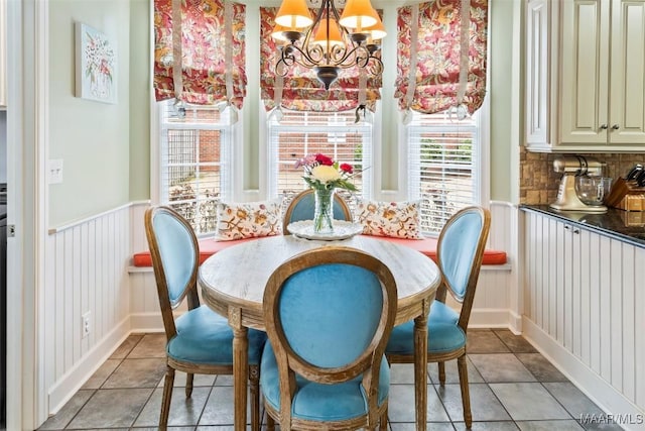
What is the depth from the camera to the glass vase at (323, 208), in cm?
263.7
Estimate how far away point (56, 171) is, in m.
2.47
